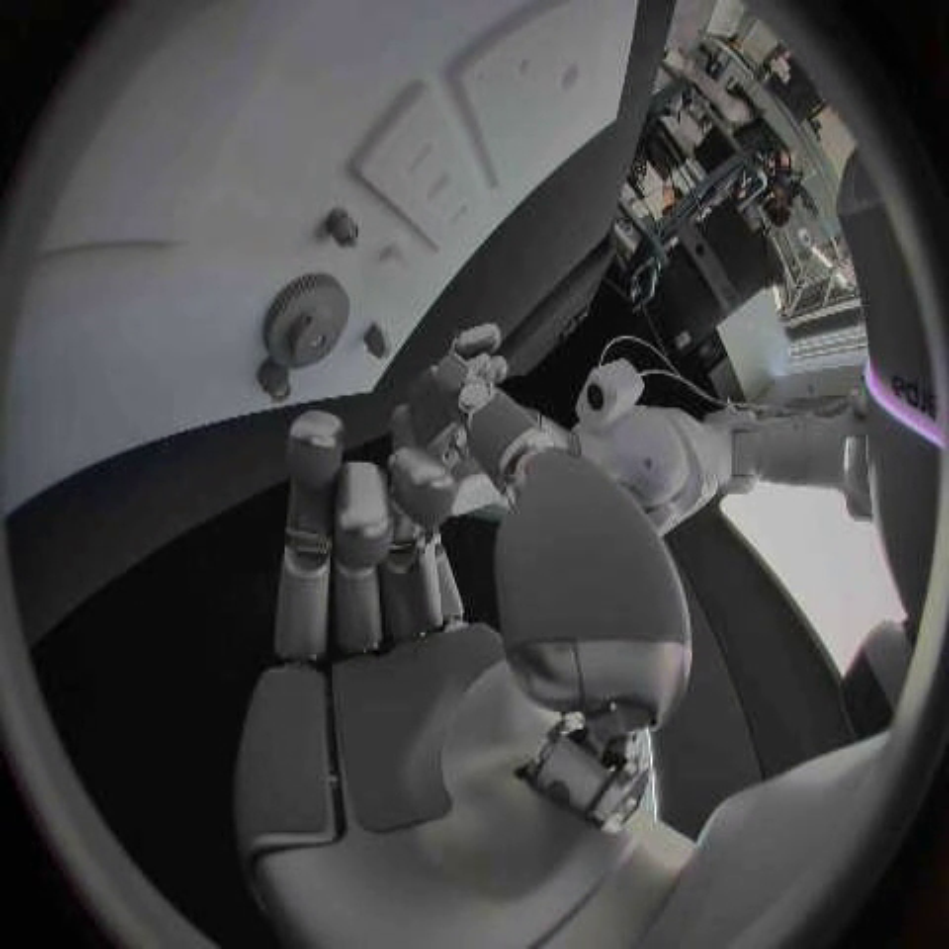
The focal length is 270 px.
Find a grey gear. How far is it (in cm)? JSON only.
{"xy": [303, 319], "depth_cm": 13.4}
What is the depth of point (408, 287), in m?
0.215
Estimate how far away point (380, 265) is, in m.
0.168
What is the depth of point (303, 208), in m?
0.092
